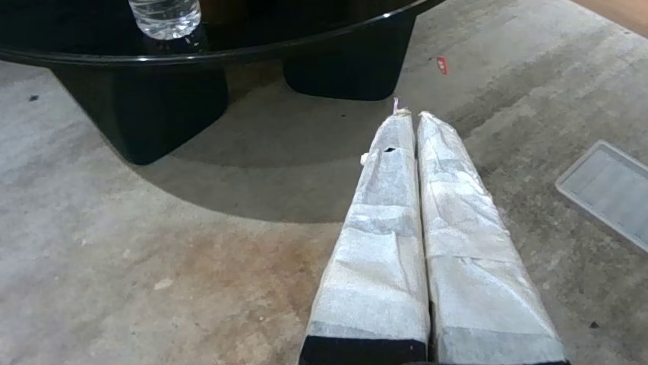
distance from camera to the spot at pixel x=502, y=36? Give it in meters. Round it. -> 1.21 m
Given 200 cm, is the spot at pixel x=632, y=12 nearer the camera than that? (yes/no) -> yes
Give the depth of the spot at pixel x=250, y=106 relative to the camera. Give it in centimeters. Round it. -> 107 cm
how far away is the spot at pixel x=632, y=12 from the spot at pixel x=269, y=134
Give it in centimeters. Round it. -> 108 cm
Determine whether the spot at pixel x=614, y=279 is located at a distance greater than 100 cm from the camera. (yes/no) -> no
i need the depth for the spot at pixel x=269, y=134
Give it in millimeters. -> 1019 mm
